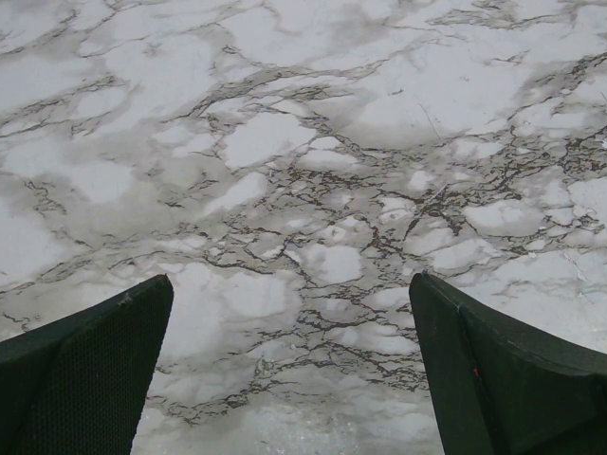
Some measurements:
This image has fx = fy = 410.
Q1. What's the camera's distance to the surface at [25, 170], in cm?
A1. Around 26.1 centimetres.

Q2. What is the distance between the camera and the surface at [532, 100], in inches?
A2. Around 10.0 inches.

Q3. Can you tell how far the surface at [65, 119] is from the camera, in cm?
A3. Around 28.2 centimetres.

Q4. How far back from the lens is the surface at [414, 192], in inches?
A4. Around 8.9 inches.

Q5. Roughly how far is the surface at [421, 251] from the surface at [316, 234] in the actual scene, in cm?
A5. Around 5.5 centimetres.

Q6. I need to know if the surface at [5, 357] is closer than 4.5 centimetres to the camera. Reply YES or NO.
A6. NO.

